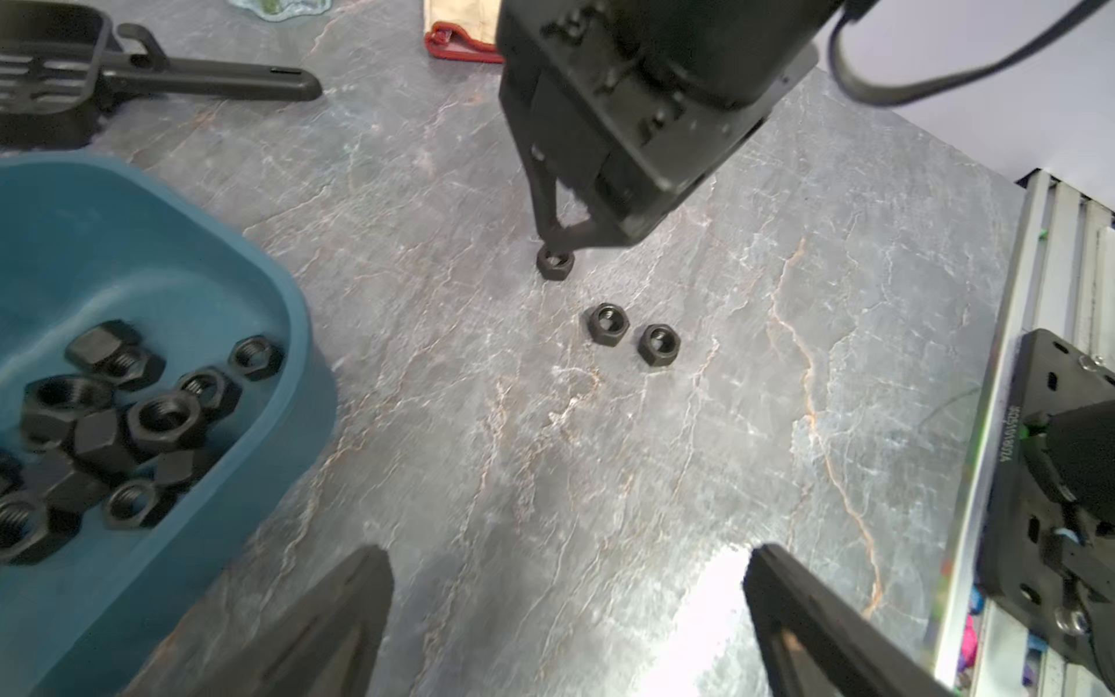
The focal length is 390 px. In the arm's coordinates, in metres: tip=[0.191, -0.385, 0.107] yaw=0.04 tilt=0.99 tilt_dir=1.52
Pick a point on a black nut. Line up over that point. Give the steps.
Black nut: at (659, 342)
Spot straight below the gripper: (532, 570)
Gap right in the picture ≈ 0.072 m
Gap up in the picture ≈ 0.111 m
Picture right, in the arm's axes = (cos(yaw), sin(yaw)) = (cos(0.04), sin(0.04)) = (0.999, 0.040)
Picture up, in the arm's axes = (-sin(yaw), cos(yaw)) = (-0.040, 0.999)
Move = gap right × picture right + gap up × picture up = 0.072 × (0.999, 0.040) + 0.111 × (-0.040, 0.999) = (0.067, 0.114) m
Goal = tip + move = (0.191, -0.385) + (0.067, 0.114) = (0.258, -0.271) m
Length of the move = √(0.067² + 0.114²) = 0.132 m
Lined up before the move (within 0.02 m)? 0.132 ≥ 0.02, so no
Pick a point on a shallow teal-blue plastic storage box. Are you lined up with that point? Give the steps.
Shallow teal-blue plastic storage box: at (110, 250)
Spot straight below the gripper: (532, 570)
Gap right in the picture ≈ -0.209 m
Gap up in the picture ≈ 0.124 m
Picture right, in the arm's axes = (cos(yaw), sin(yaw)) = (cos(0.04), sin(0.04)) = (0.999, 0.040)
Picture up, in the arm's axes = (-sin(yaw), cos(yaw)) = (-0.040, 0.999)
Move = gap right × picture right + gap up × picture up = -0.209 × (0.999, 0.040) + 0.124 × (-0.040, 0.999) = (-0.214, 0.116) m
Goal = tip + move = (0.191, -0.385) + (-0.214, 0.116) = (-0.023, -0.269) m
Length of the move = √((-0.214)² + 0.116²) = 0.243 m
Lined up (within 0.02 m)? 0.243 ≥ 0.02, so no
